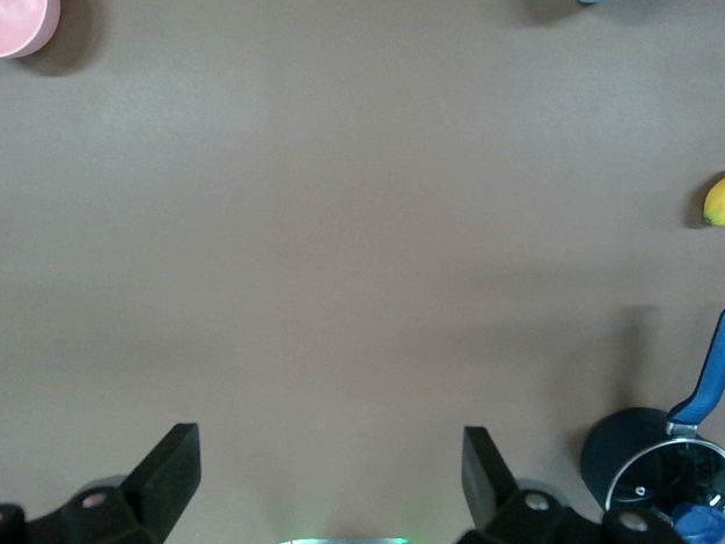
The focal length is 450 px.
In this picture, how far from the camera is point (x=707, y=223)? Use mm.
549

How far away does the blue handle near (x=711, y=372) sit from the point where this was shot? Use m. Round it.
0.50

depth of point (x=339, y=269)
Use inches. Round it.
22

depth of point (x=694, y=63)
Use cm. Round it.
51

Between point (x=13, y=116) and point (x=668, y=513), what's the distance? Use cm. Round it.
92

